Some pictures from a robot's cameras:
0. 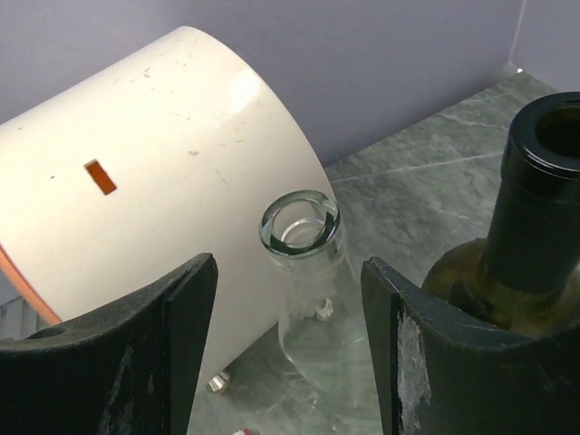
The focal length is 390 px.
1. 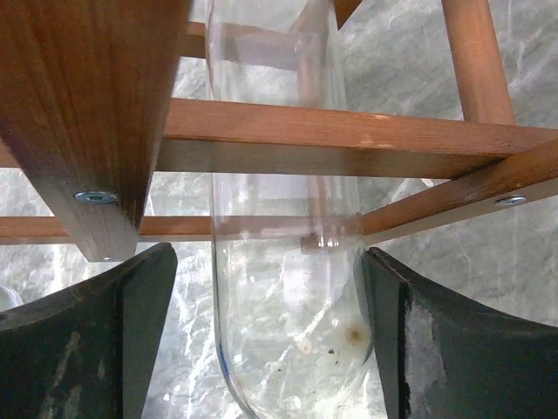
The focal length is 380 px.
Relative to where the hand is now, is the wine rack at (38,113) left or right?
left
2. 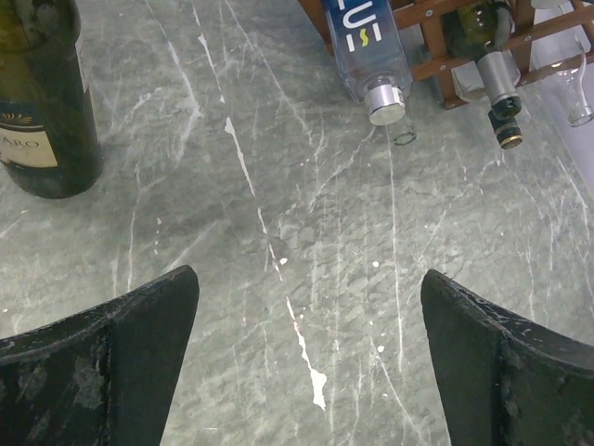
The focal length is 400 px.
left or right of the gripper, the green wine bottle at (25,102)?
left
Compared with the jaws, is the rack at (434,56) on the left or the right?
right
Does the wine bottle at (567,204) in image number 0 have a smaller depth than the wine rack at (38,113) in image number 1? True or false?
false
